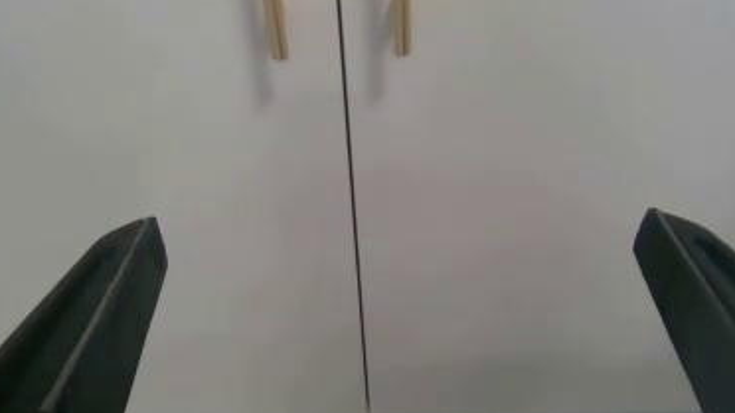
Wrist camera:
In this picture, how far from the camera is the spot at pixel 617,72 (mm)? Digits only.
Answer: 424
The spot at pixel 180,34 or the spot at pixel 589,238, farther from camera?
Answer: spot at pixel 589,238
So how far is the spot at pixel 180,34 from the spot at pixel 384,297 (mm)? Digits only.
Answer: 264
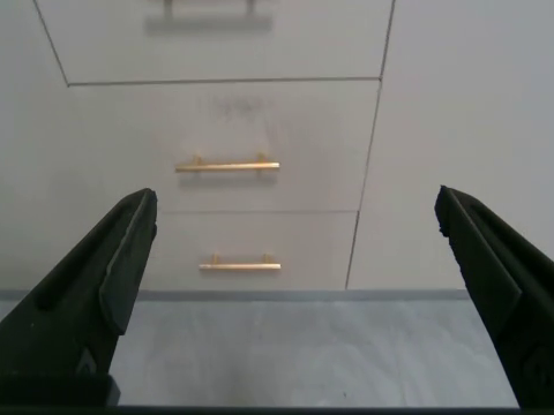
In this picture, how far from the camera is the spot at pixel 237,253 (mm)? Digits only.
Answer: 669
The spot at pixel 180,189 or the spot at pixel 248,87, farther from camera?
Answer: spot at pixel 180,189
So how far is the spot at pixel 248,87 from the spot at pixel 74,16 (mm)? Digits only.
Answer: 197
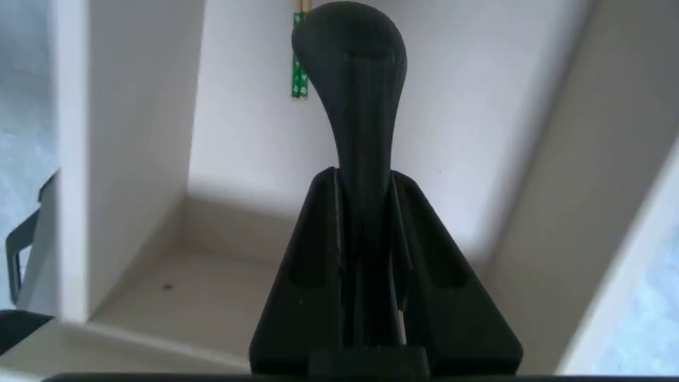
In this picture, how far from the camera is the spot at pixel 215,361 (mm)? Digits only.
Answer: 244
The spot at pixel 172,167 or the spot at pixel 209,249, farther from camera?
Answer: spot at pixel 209,249
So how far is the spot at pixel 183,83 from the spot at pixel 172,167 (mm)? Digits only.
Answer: 77
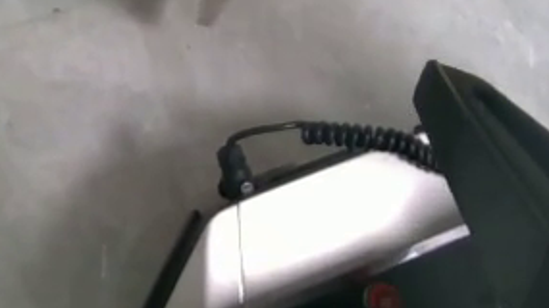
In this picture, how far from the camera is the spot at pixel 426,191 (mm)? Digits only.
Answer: 584
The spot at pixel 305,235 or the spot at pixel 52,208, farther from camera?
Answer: spot at pixel 52,208
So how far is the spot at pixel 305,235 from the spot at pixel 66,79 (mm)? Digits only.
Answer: 345
